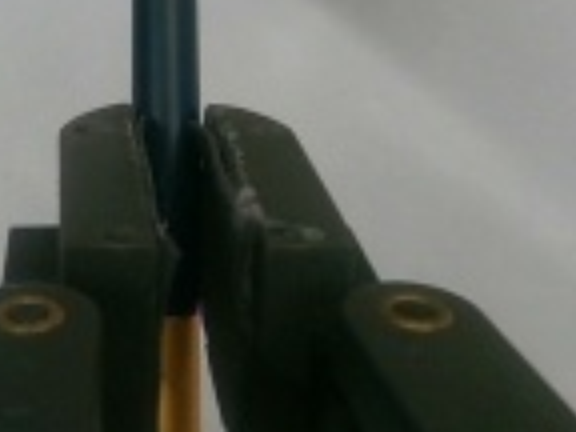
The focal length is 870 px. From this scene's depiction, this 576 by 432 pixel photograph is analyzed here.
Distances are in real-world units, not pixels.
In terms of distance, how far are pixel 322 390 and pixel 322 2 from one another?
110 mm

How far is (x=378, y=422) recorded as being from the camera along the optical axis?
0.228ft

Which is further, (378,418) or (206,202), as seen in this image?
(206,202)

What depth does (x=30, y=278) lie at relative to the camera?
3.24 inches

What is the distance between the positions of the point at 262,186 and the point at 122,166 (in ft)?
0.051

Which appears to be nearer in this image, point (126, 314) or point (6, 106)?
point (126, 314)

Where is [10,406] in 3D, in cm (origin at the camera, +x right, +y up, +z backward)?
(-2.0, -1.4, -6.0)

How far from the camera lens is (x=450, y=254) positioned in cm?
16.4

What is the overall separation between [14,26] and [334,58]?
6.3 cm

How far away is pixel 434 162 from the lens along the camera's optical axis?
0.555 feet

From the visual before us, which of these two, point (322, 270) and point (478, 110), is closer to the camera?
point (322, 270)

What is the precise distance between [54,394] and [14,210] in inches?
3.93

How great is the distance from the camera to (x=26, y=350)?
6.7 cm

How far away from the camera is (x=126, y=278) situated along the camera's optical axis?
7.9cm

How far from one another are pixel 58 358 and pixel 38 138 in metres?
0.102

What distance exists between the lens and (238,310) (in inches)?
3.31

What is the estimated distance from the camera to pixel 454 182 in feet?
0.553

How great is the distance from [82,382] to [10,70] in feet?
0.375

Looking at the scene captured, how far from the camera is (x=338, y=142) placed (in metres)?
0.168

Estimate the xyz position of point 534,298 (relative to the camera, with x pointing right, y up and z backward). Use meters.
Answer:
(0.041, -0.014, -0.164)

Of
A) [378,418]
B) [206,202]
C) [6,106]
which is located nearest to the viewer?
[378,418]

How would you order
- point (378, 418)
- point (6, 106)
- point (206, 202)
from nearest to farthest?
point (378, 418), point (206, 202), point (6, 106)

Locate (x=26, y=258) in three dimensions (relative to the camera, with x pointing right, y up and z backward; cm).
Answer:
(-2.6, -0.4, -8.5)
